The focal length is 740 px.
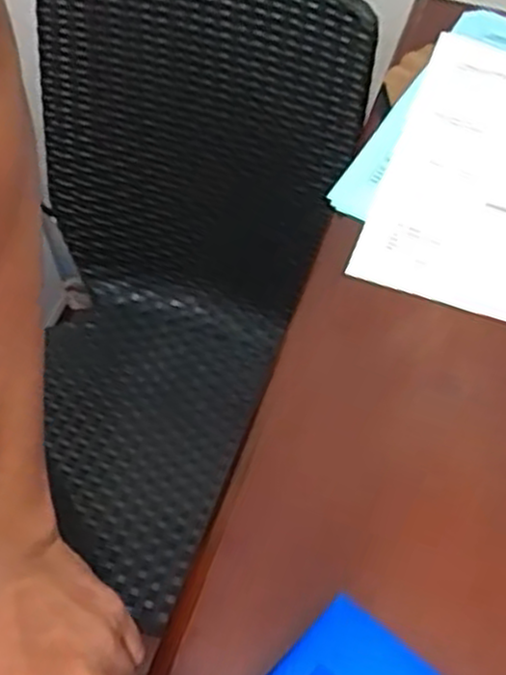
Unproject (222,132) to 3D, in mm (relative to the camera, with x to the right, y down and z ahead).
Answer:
(-33, -221, 849)

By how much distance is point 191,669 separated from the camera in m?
0.424

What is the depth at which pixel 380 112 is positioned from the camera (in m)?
0.709

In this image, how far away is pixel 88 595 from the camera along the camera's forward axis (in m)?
0.370

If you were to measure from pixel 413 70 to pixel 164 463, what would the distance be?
1.624ft

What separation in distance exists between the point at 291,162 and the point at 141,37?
0.196 meters

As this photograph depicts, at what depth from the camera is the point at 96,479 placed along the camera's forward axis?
2.796ft

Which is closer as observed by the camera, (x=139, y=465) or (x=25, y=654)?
(x=25, y=654)

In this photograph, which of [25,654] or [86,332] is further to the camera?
[86,332]

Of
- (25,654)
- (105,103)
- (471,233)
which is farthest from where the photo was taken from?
(105,103)

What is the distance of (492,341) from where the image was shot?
56.2cm

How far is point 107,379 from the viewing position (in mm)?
947

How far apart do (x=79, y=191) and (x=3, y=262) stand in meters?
0.624

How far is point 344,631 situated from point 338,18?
567 millimetres

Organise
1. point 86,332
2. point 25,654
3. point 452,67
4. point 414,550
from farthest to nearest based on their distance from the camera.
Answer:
point 86,332
point 452,67
point 414,550
point 25,654

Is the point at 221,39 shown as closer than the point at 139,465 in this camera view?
Yes

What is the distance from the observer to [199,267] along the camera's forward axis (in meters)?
0.974

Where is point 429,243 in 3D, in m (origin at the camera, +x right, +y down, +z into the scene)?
(0.143, -0.074, 0.610)

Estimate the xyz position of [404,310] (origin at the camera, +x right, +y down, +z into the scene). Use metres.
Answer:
(0.117, -0.020, 0.577)

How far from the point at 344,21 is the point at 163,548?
0.557 meters

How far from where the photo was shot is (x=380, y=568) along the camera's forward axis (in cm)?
46.6

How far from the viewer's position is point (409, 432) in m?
0.510

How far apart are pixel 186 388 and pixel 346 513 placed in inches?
19.01
